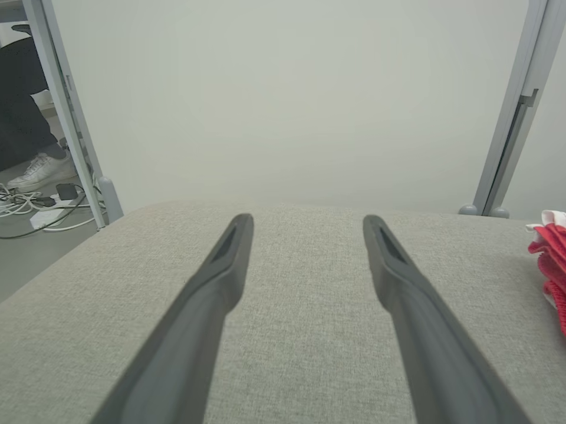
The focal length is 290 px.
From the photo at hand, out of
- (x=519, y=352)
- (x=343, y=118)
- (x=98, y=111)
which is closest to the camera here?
(x=519, y=352)

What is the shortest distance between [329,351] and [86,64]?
842 mm

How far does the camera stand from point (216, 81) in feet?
2.14

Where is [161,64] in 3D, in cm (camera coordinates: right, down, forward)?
(-27.1, -33.2, 66.6)

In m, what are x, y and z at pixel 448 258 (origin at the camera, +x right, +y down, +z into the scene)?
(0.173, 0.049, 0.286)

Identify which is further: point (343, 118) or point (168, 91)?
point (168, 91)

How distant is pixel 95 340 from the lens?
239mm

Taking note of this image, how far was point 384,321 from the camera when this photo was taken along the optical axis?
0.22 m

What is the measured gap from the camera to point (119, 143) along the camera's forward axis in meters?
0.81

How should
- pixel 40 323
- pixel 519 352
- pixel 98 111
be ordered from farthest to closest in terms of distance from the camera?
pixel 98 111, pixel 40 323, pixel 519 352

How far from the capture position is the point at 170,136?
756mm

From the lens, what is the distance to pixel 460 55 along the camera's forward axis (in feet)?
1.65

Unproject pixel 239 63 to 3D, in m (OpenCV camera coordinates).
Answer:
(-0.092, -0.318, 0.620)

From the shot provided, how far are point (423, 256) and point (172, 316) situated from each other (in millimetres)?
282

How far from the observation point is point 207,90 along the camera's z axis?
2.197 feet

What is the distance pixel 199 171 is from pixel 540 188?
82.4 centimetres

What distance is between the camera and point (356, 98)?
1.943 feet

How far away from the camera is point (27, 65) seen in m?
1.30

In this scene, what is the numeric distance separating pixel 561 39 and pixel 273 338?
69.2cm

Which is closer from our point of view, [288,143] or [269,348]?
[269,348]

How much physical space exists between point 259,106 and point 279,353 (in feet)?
1.85

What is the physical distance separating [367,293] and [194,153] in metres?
0.63
